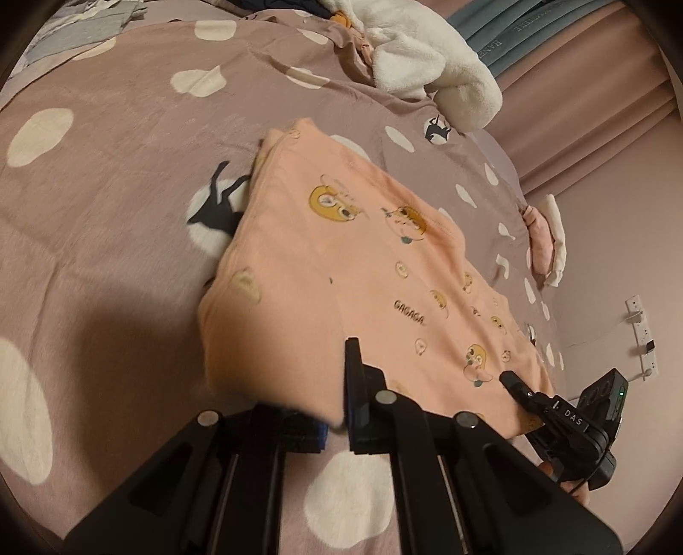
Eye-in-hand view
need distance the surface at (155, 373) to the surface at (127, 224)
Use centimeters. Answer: 7.9
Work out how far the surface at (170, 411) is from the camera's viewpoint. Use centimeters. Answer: 8.4
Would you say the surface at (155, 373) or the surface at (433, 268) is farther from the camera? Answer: surface at (433, 268)
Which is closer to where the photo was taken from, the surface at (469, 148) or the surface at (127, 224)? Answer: surface at (127, 224)
